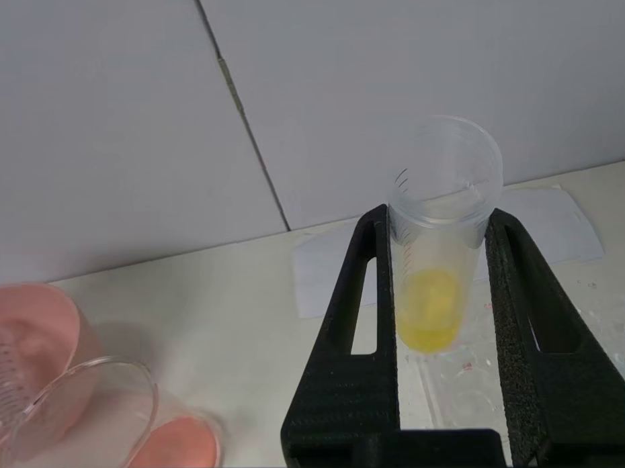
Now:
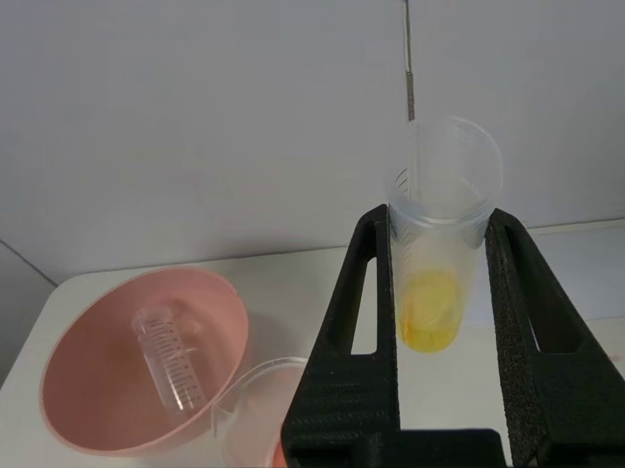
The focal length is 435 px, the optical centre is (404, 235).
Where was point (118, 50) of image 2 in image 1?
out of view
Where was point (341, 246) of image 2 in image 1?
[215, 246]
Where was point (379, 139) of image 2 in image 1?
[212, 131]
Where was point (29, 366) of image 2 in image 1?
out of view
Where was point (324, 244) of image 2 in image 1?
[194, 247]
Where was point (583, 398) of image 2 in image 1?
on the gripper
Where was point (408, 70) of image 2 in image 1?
[218, 56]
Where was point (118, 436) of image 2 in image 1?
out of view
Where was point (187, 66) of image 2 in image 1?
out of view
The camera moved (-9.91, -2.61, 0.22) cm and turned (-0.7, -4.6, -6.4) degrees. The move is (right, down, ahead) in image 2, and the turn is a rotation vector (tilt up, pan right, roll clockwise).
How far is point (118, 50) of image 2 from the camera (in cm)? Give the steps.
Same point in image 1: out of view, so can't triangulate
Depth ≈ 28.9 cm
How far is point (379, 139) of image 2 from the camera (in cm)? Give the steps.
Same point in image 1: (212, 131)
Lens distortion: small
Without the rotation = (212, 131) rotated by (0.7, 4.6, 6.4) degrees = (264, 110)
Disparity in x = 264 − 379 = -115 px
Pixels from centre = 264 − 404 = -140 px
Depth = (focal length × move right − pixels from centre × move ahead) ÷ disparity = (435 × (-9.91) − (-140) × 0.22) ÷ (-115) = (-4310.85 − (-30.8)) ÷ (-115) = -4280.05 ÷ (-115) = 37.2 cm
